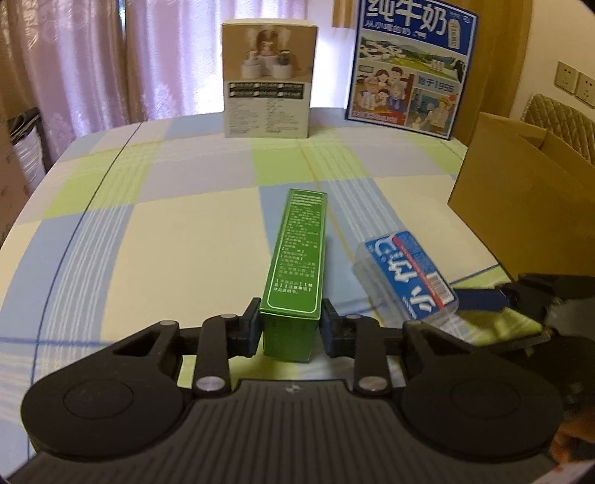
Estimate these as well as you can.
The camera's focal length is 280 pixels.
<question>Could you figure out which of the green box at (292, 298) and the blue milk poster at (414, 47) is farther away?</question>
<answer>blue milk poster</answer>
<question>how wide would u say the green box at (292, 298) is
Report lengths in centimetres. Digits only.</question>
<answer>2.9</answer>
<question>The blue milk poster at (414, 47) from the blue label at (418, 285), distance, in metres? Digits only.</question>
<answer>0.434</answer>
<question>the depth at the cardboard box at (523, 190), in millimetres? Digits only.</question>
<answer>198</answer>
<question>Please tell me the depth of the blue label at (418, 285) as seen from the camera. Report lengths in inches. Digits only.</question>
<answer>7.4</answer>
